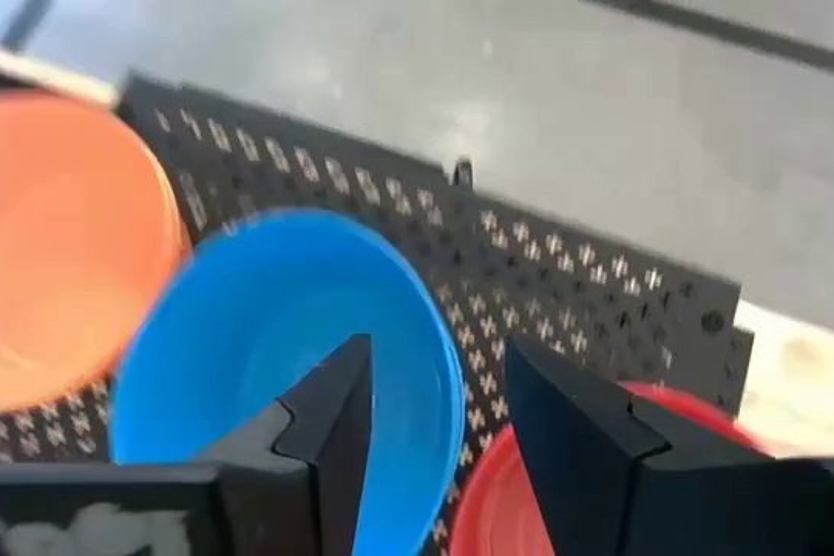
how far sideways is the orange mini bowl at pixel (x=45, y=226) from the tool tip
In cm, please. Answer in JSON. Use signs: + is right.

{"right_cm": -16.9}

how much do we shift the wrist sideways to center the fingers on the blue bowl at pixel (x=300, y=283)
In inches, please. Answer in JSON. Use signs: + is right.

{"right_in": -2.0}

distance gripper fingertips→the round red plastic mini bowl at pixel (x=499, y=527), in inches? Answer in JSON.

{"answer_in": 4.3}

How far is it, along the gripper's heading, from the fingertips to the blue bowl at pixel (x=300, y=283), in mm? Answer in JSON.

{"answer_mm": 85}

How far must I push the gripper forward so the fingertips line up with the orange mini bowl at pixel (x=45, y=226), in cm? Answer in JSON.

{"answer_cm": 11.9}

